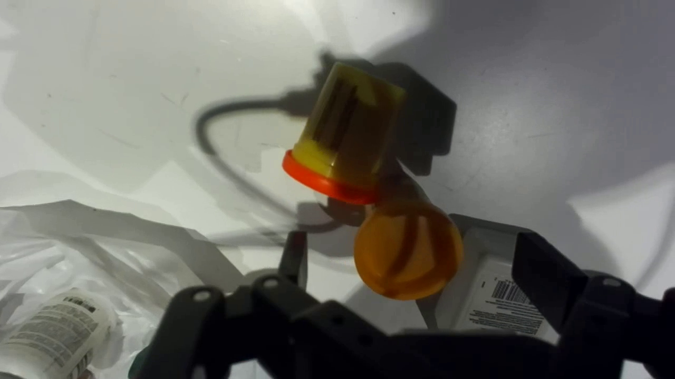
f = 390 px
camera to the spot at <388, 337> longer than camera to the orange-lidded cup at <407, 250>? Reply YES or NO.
NO.
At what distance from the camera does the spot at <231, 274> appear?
~259 mm.
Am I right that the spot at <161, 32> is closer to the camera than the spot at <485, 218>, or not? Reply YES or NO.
YES.
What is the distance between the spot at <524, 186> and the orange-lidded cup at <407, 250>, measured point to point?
~93 mm.
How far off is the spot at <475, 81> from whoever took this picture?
~206 mm.
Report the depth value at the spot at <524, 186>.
~229 mm.
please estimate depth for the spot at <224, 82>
~209 mm.
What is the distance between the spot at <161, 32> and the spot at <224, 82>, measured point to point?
~39 mm.
